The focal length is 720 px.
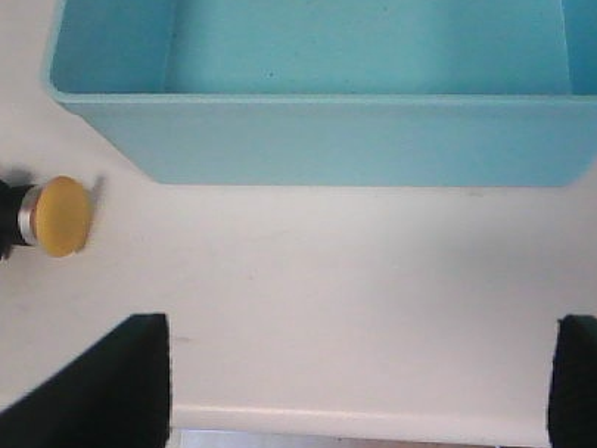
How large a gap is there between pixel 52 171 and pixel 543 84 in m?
0.268

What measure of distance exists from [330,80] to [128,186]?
123 mm

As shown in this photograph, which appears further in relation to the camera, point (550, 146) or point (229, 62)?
point (229, 62)

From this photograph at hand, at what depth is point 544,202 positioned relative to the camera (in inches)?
14.30

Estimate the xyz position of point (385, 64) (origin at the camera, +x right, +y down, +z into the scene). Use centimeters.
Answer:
(4.8, -8.9, 39.8)

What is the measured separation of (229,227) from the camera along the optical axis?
1.248 ft

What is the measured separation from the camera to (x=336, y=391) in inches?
13.67

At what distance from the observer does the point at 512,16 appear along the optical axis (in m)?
0.398

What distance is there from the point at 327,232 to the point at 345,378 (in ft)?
0.242

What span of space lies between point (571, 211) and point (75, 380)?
0.316 m

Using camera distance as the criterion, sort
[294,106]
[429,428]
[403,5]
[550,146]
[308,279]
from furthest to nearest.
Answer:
[403,5] → [308,279] → [429,428] → [550,146] → [294,106]

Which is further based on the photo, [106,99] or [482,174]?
[482,174]

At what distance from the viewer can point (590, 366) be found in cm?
9.9

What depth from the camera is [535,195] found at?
0.365m

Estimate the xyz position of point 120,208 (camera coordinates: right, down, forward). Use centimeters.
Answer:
(-9.3, -0.8, 39.0)

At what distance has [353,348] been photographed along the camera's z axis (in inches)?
13.88

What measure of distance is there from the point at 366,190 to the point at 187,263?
98 millimetres

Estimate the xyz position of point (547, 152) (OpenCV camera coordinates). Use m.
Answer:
(0.111, -0.032, 0.316)

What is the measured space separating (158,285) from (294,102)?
0.456 feet

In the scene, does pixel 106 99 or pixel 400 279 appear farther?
pixel 400 279

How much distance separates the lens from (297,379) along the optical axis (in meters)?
0.351

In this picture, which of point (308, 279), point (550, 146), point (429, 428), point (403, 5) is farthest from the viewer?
point (403, 5)

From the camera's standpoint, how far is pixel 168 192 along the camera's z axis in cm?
39.1
